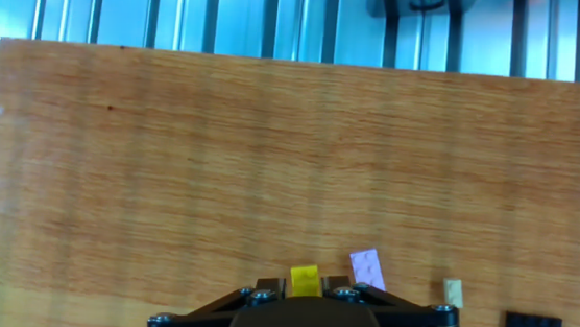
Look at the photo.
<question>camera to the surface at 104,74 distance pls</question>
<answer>320 mm.</answer>
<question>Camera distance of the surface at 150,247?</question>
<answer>308 mm.</answer>
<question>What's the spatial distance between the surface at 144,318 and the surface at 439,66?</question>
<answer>248 mm.</answer>
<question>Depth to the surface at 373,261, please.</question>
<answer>284 mm.</answer>
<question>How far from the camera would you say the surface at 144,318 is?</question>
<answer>305 mm.</answer>
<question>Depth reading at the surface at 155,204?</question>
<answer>310 mm.</answer>
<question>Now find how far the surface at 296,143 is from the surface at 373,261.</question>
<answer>88 mm.</answer>
